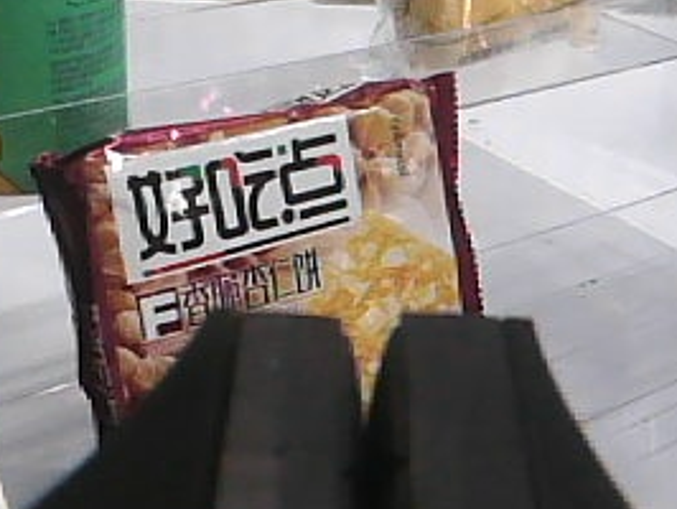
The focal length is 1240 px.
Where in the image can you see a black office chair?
no black office chair in view

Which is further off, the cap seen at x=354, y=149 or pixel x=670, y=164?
can't see any cap

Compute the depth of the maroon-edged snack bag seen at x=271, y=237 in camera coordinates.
37.4cm

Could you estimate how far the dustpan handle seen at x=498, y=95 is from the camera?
no dustpan handle visible

